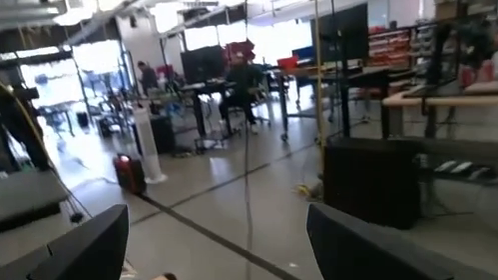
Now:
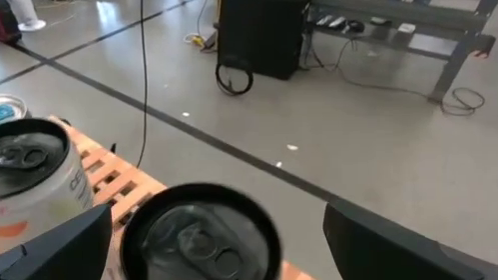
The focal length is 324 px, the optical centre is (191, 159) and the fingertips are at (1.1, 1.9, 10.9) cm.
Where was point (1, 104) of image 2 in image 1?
[130, 278]
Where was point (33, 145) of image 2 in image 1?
out of view
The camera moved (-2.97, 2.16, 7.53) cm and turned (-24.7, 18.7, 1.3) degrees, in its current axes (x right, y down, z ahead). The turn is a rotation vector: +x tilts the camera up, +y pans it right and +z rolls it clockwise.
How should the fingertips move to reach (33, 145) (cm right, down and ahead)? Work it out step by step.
Match in image 1: out of view, so can't triangulate
Depth by eye ≈ 15.2 cm
Right of the camera = (x - centre x) · depth / focal length = (33 - 191) · 15.2 / 324 = -7.4 cm
Down from the camera = (y - centre y) · depth / focal length = (145 - 159) · 15.2 / 324 = -0.7 cm
Offset = (right, down, depth) - fingertips = (-7.4, -0.7, 15.2) - (1.1, 1.9, 10.9) = (-8.5, -2.6, 4.3) cm
Is that point where the fingertips would close? no
